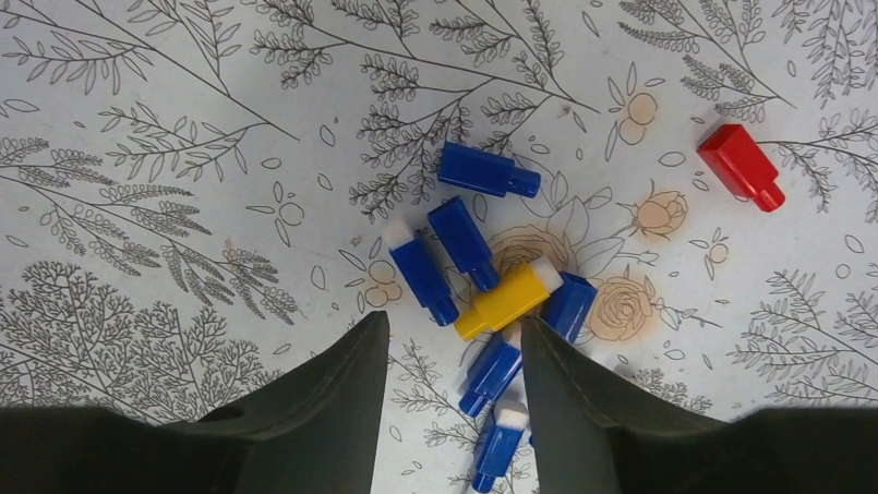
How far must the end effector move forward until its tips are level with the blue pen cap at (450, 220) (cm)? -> about 3.0 centimetres
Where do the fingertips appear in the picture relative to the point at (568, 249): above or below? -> below
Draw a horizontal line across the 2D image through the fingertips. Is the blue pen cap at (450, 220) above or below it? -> above
